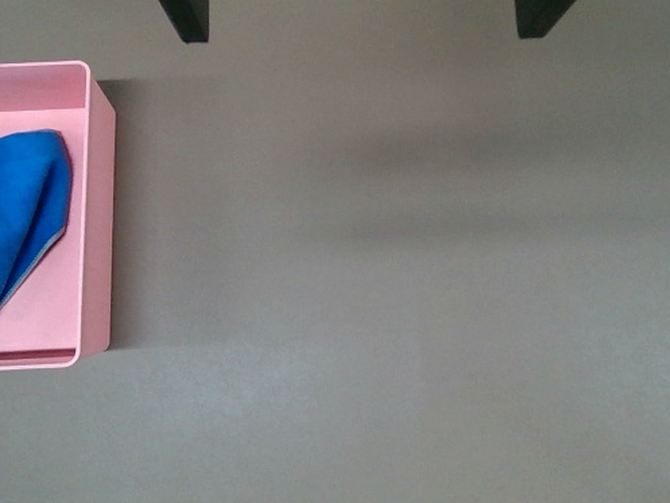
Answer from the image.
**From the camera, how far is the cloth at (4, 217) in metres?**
approx. 0.575 m

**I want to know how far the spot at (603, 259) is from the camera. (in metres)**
approx. 0.642 m

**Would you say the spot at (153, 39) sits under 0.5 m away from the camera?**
no

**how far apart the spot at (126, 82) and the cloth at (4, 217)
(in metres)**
approx. 0.219 m

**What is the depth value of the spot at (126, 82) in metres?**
approx. 0.648 m

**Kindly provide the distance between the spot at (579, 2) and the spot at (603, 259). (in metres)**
approx. 0.351 m

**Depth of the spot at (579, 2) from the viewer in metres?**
approx. 0.690 m

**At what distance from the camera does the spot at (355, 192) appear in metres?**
approx. 0.641 m

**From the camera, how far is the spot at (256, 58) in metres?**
approx. 0.660 m

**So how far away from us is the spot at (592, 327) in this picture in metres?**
approx. 0.630 m

